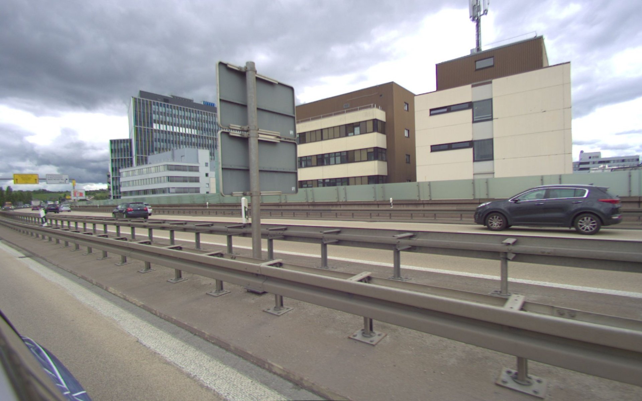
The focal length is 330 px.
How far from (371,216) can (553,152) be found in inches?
885

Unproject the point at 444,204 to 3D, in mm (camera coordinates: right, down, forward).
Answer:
(7032, 279, 18291)

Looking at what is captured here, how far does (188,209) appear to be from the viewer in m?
37.6

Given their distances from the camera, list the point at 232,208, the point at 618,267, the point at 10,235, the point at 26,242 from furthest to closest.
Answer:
the point at 232,208, the point at 10,235, the point at 26,242, the point at 618,267

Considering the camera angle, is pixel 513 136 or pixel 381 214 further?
pixel 513 136

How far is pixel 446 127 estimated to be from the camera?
121 ft

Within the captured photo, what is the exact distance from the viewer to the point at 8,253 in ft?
36.7

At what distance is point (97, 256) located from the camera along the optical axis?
29.9 feet

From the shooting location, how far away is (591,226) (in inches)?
421

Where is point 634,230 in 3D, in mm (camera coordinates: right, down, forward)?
(11281, 1054, 11831)

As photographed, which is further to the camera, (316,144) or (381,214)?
(316,144)

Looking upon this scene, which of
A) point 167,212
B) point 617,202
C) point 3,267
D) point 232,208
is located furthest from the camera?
point 167,212

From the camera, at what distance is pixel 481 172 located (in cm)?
3513

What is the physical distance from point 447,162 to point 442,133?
10.8 feet

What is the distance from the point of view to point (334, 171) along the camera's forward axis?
5578 cm

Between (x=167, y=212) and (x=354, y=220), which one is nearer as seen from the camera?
(x=354, y=220)

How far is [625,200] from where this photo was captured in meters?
10.1

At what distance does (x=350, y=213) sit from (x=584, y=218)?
39.4 feet

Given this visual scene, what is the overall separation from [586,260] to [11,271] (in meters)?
10.9

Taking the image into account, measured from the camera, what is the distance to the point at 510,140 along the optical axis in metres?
33.4

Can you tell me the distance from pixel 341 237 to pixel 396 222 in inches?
555

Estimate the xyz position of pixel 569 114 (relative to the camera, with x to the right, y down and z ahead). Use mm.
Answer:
(23128, -7500, 30437)

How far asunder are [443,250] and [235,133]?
3.27 metres
